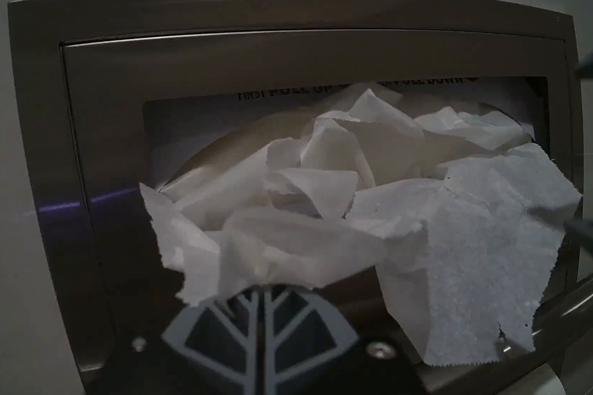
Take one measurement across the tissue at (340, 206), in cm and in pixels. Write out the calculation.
Actual span ≈ 19.7 cm
Endpoints: (192, 169), (555, 260)
Apparent span = √((555 - 192)² + (260 - 169)²) = 374 px
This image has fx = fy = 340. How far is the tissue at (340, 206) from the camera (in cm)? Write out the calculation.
Depth = focal length × actual span / apparent span = 340 × 19.7 / 374 = 17.9 cm
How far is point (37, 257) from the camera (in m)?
0.171
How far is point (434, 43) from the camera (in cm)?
21.9
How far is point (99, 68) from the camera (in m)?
0.165
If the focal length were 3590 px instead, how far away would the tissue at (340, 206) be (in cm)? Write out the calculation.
Depth = focal length × actual span / apparent span = 3590 × 19.7 / 374 = 189.1 cm
